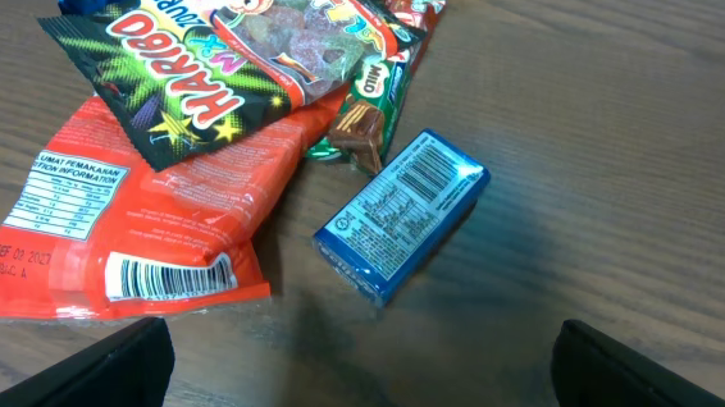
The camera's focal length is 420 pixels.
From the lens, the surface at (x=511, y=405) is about 0.16 meters away.
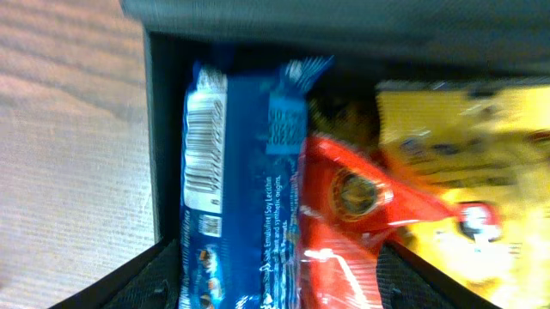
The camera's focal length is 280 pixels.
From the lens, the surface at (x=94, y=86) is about 0.16 meters away.
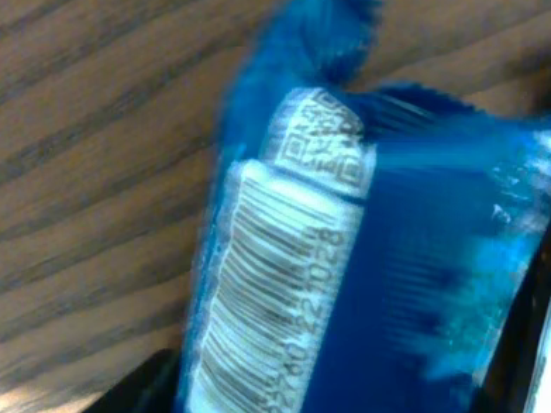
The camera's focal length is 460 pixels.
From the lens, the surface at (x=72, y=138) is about 0.09 meters away.
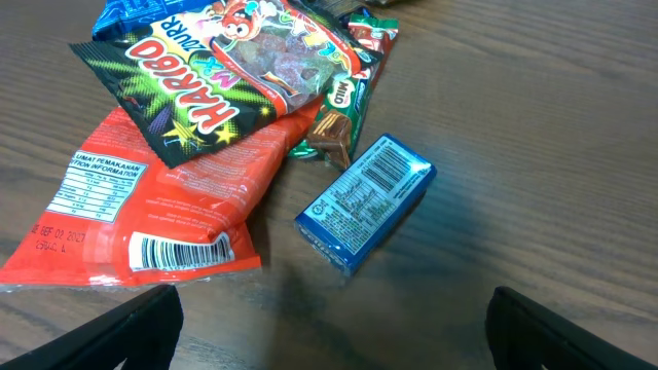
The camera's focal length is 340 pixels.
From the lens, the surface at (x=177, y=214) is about 0.14 meters away.
